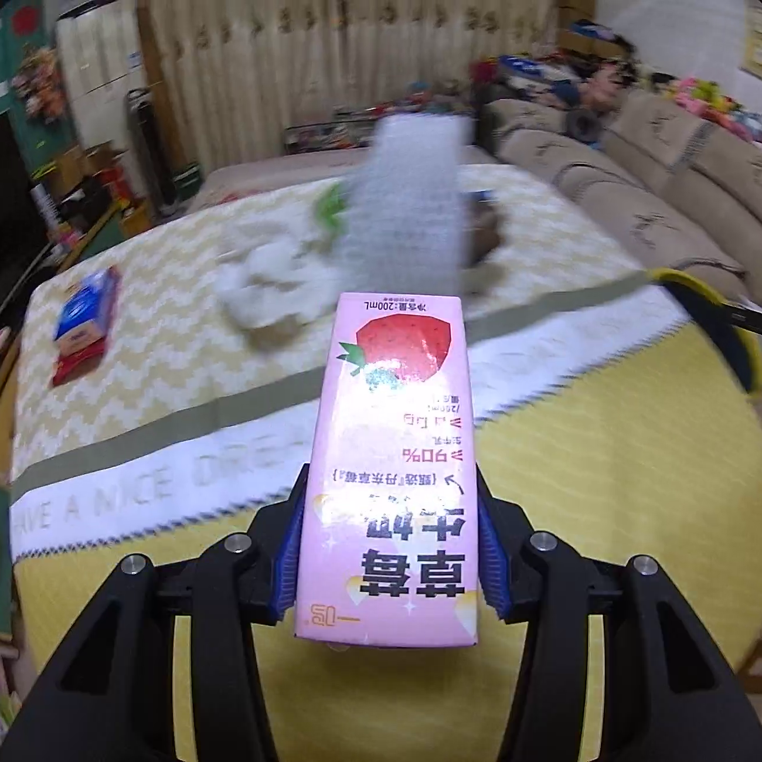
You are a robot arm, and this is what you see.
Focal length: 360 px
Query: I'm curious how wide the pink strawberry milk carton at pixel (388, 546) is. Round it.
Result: The physical width of the pink strawberry milk carton at pixel (388, 546) comes out to 4 cm.
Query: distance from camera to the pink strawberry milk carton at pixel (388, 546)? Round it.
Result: Relative to the camera, the pink strawberry milk carton at pixel (388, 546) sits at a depth of 8 cm.
